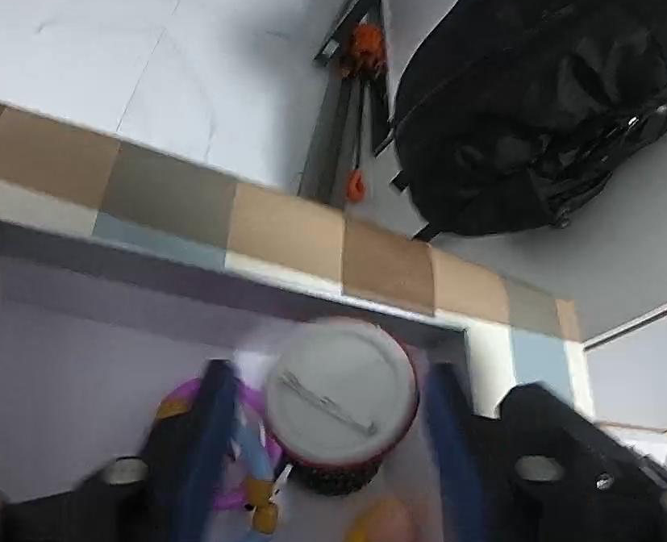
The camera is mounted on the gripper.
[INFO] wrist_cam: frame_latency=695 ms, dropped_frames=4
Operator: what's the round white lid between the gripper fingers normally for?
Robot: covering a container
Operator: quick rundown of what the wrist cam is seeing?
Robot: The gripper is over a pale, open box-like area whose rim has brown, grey and blue squares. Inside are a round item with a white top and some colourful plastic-looking pieces, including a purple ring. Beyond the rim there's a black bag, a dark metal-looking frame with orange parts, and a white surface.
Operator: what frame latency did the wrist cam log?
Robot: 695 ms
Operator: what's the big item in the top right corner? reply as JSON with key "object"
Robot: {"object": "black bag"}
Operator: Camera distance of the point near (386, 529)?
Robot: The point near (386, 529) sits 19.0 cm from the camera.
